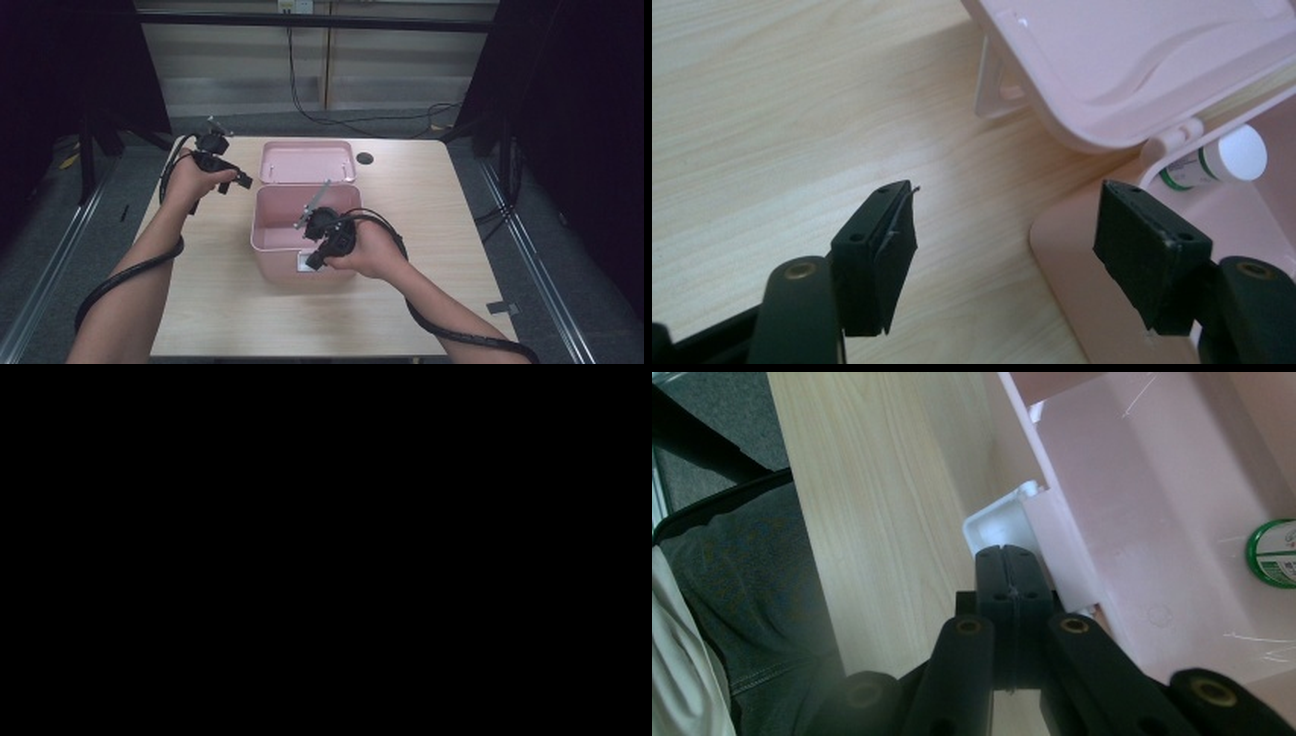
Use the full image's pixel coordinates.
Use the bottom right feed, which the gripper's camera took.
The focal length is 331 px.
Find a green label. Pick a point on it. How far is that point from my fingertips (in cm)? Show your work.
Where the fingertips would meet: at (999, 572), depth ≈ 11.2 cm
Green label: at (1275, 554), depth ≈ 17.0 cm
Forward = object depth − fingertip depth = 17.0 − 11.2 = 5.8 cm
Right of the fingertips ≈ 14.7 cm
Down from the fingertips ≈ -0.6 cm
Distance = √(forward² + right² + down²) = √(5.8² + 14.7² + (-0.6)²) = 15.8 cm
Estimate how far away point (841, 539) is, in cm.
23.2
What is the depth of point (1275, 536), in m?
0.17
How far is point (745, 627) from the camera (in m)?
0.31
